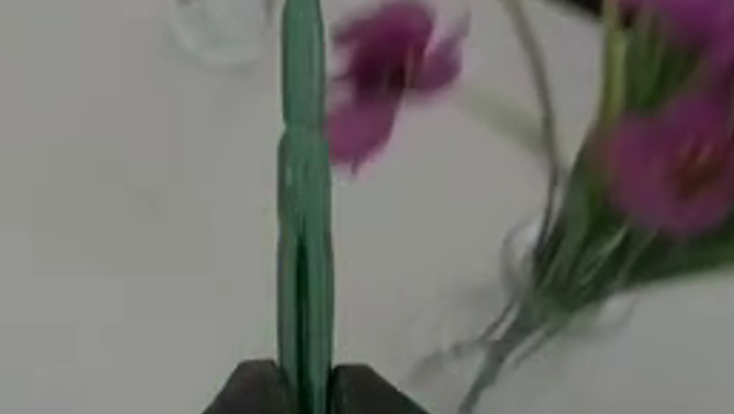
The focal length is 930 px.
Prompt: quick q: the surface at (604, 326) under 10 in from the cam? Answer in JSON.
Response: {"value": false}

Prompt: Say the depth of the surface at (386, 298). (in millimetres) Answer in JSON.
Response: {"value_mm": 473}

